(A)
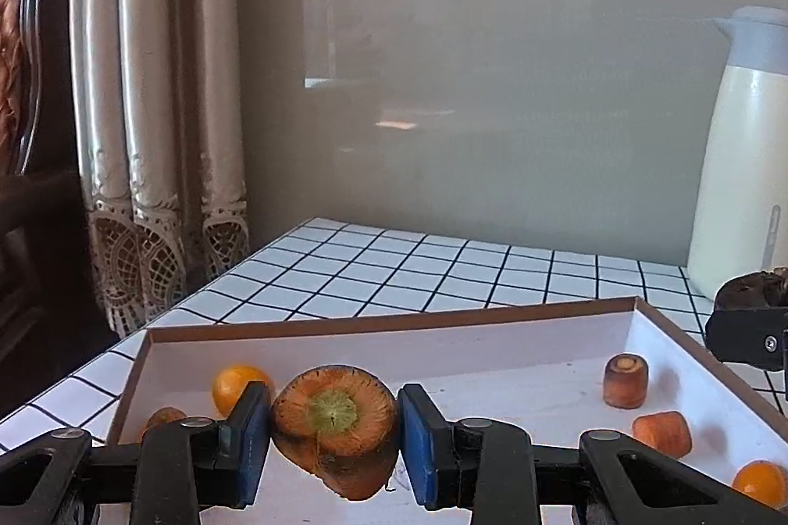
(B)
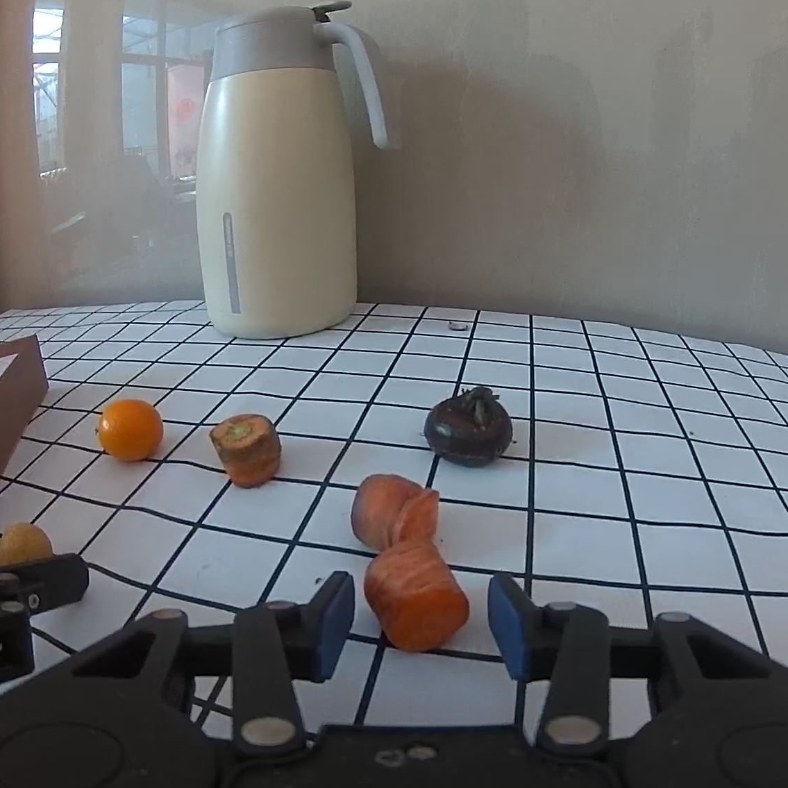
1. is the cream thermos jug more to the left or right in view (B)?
left
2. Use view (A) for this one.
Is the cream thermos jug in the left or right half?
right
